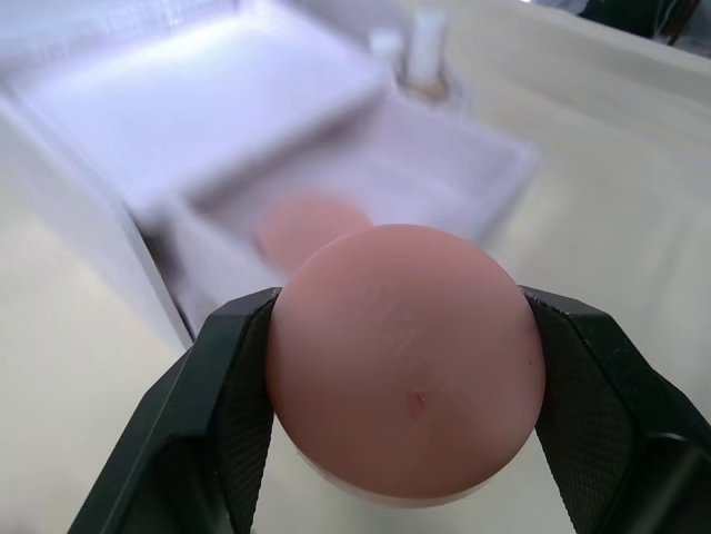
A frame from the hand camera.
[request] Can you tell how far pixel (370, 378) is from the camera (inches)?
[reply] 3 in
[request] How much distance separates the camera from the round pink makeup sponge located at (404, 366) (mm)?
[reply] 75 mm
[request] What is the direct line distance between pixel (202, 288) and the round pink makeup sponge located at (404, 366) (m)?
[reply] 0.13 m
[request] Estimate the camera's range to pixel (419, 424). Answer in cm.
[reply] 7 cm
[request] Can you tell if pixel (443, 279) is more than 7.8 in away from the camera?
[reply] no
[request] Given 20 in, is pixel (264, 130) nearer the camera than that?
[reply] yes
